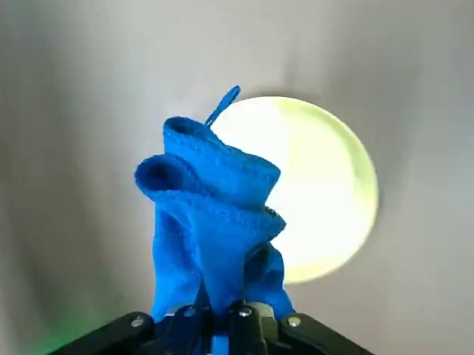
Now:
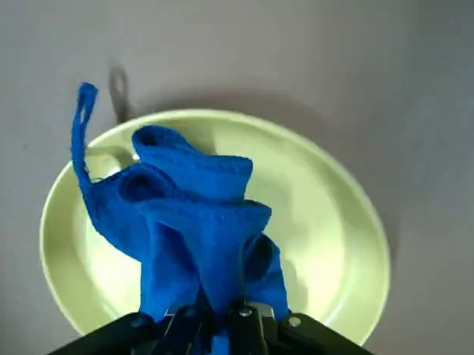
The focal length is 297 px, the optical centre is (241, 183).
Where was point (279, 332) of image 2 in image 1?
on the gripper
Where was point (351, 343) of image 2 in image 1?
on the gripper
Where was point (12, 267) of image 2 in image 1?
hidden
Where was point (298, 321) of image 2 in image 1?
on the gripper
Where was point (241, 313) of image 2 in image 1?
on the gripper
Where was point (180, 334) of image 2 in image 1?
on the gripper
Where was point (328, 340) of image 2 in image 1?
on the gripper
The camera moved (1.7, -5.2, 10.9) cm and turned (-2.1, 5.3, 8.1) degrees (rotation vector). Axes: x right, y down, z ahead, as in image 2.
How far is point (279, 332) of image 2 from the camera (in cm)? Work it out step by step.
In image 1: it moves with the camera, so can't triangulate
Depth by eye ≈ 10.2 cm
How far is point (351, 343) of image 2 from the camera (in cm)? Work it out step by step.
In image 1: it moves with the camera, so can't triangulate
Depth by eye ≈ 9.1 cm
